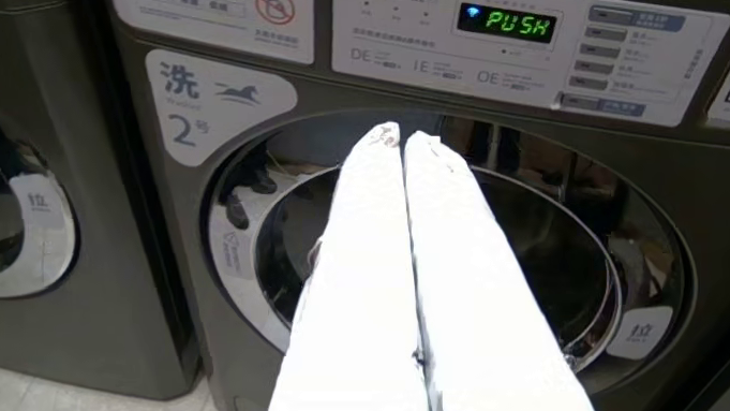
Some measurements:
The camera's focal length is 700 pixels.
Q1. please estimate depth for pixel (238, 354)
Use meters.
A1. 1.047 meters or so.

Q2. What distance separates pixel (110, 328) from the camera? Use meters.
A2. It's about 1.109 meters away.

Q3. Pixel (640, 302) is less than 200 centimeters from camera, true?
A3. Yes

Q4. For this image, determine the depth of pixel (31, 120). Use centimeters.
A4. About 76.2 centimeters.

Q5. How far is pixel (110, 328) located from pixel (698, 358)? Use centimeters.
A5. Roughly 84.0 centimeters in a straight line.

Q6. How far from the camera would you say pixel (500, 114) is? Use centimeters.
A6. About 58.6 centimeters.

